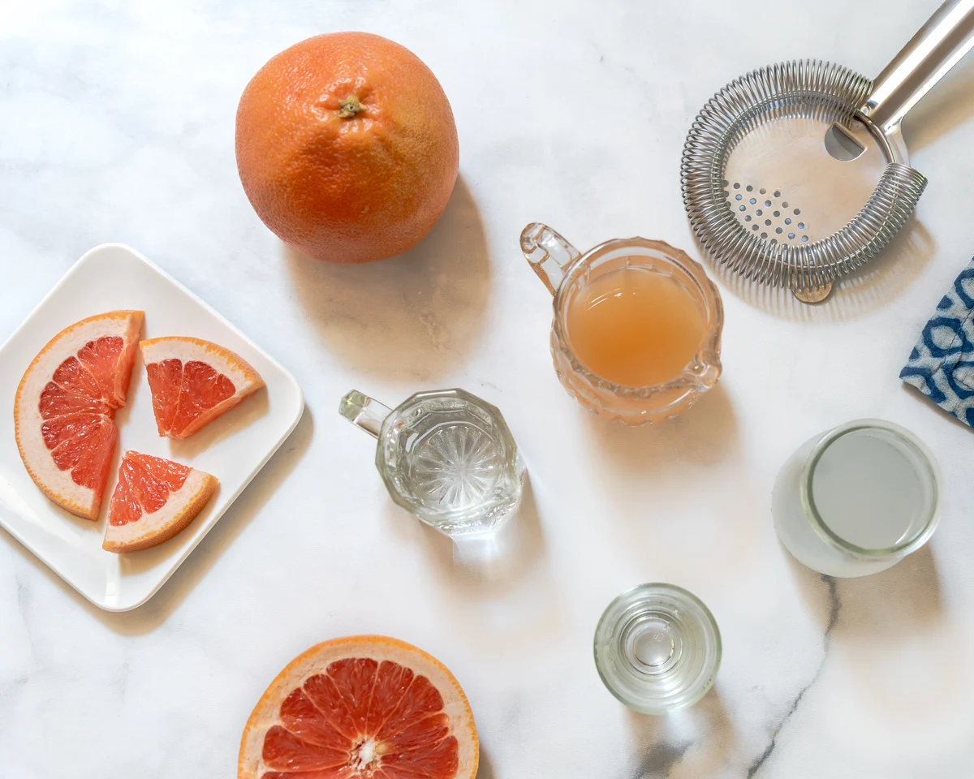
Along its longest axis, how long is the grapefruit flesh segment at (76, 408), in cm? 8.1 centimeters.
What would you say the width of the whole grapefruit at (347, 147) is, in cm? 8.6 centimeters.
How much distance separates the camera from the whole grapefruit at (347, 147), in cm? 45.3 centimeters.
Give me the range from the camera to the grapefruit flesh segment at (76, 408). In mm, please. 521 millimeters.
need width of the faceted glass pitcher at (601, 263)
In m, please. 0.091 meters.
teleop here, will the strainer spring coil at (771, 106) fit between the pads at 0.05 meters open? No.
